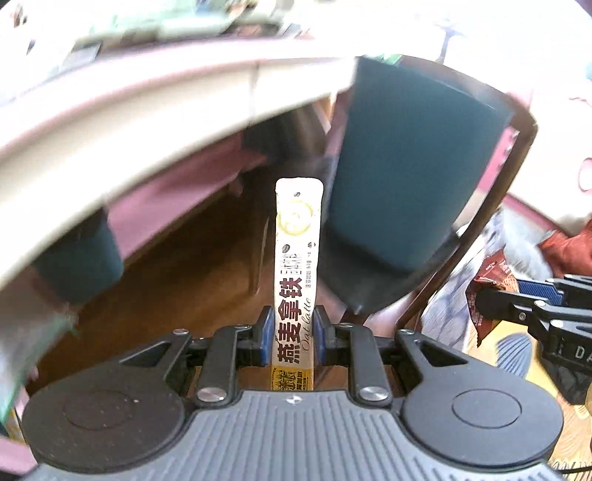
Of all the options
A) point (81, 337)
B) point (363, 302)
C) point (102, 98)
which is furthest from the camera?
point (81, 337)

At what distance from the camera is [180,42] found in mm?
222

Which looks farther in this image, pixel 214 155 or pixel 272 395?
pixel 214 155

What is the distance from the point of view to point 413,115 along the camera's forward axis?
0.923ft

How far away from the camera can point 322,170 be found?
628 mm

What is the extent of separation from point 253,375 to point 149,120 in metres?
0.712

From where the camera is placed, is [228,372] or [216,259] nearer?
[228,372]

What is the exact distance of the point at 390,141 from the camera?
0.320 metres

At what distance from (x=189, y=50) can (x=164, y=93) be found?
90 mm

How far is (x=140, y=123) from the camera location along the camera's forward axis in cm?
17.4

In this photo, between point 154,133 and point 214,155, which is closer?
point 154,133

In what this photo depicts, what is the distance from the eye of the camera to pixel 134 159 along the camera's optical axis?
189 millimetres

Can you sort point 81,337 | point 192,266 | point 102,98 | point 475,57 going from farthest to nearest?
point 475,57 > point 192,266 > point 81,337 > point 102,98

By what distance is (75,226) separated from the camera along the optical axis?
0.388 meters

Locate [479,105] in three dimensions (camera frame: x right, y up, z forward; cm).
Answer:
(20.7, 15.9, 22.6)

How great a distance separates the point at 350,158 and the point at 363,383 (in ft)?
1.158

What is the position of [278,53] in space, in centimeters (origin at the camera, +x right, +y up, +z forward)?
(-1.8, 22.6, 26.3)

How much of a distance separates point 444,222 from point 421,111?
6.71 inches

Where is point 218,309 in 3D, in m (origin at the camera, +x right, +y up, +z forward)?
(-0.246, -0.199, 0.863)

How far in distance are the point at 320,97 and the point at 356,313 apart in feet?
1.181

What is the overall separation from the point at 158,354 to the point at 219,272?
915mm

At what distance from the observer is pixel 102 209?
436 millimetres

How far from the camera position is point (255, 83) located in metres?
0.267
